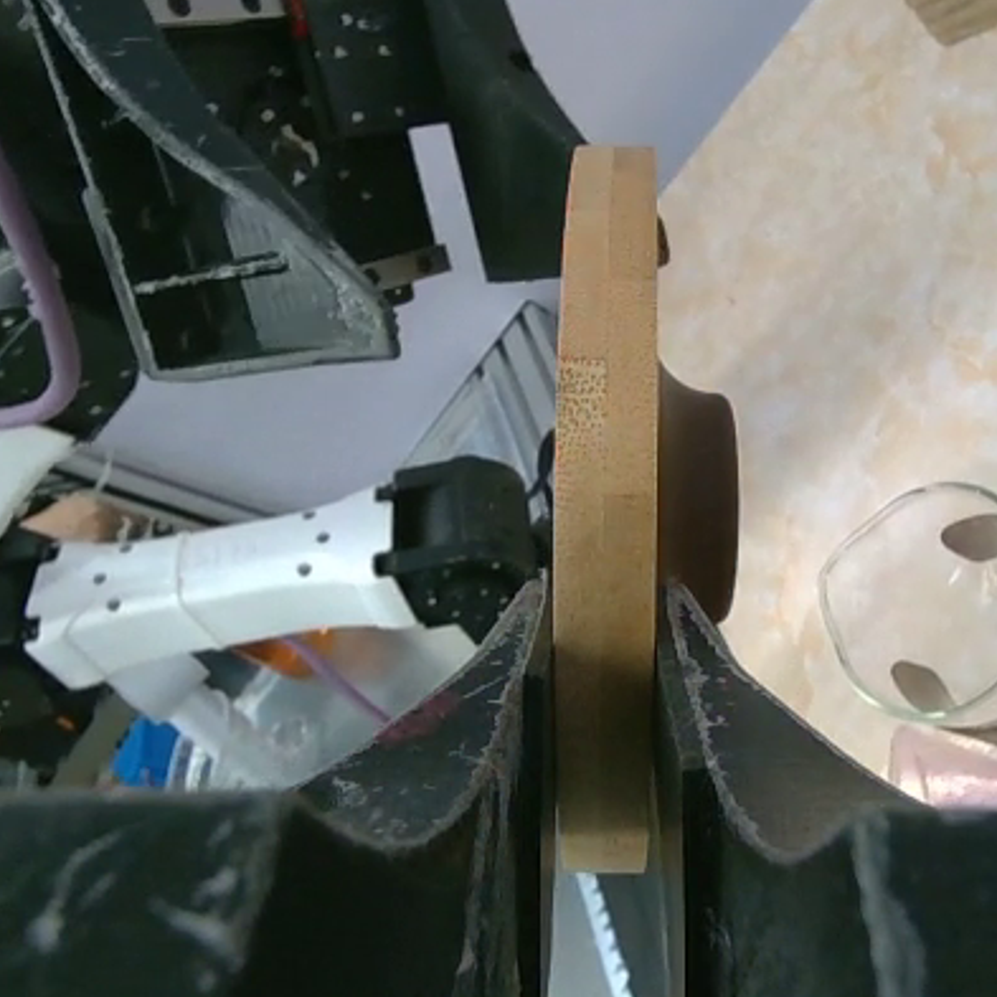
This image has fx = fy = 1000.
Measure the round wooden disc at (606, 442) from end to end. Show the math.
Physical size: about 9.5 cm
Edges: (606, 148), (606, 871)
Size in the image = 871 - 148 = 723 px
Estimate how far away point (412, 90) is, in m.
0.29
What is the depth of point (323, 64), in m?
0.27
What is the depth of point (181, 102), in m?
0.22
